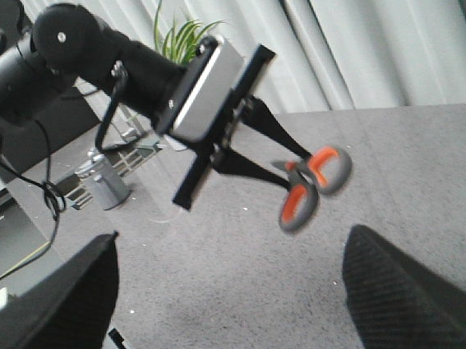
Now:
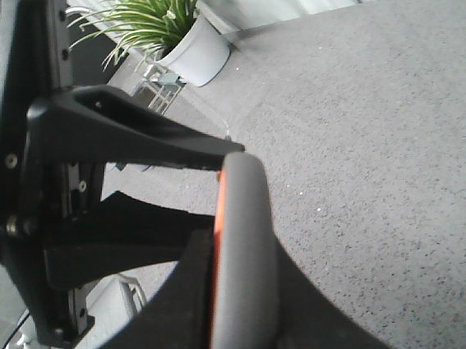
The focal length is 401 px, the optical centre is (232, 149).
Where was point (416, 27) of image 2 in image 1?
[373, 127]
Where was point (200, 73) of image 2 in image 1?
hidden
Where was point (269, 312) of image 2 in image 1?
on the gripper
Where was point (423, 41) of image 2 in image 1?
[378, 136]
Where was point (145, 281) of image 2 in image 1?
hidden
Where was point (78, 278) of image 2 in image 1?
moved
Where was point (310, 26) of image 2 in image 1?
[289, 119]
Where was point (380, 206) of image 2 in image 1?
[338, 233]
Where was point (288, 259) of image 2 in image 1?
on the gripper
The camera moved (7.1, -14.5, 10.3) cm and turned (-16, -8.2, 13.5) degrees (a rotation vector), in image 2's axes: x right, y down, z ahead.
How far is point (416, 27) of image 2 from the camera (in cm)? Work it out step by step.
Same point in image 1: (373, 127)
Lens distortion: small
Without the rotation = (373, 127) rotated by (16, 8.2, -13.5) degrees = (429, -40)
Disparity in y = -40 − 27 = -67 px
Pixels from centre = -40 − 149 = -189 px
Depth = (focal length × move down − pixels from centre × move ahead) ÷ disparity = (401 × (-14.5) − (-189) × 10.3) ÷ (-67) = (-5814.5 − (-1946.7)) ÷ (-67) = -3867.8 ÷ (-67) = 57.7 cm
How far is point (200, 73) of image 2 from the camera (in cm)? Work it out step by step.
Same point in image 1: hidden, so can't triangulate
Estimated depth ≈ 105.2 cm
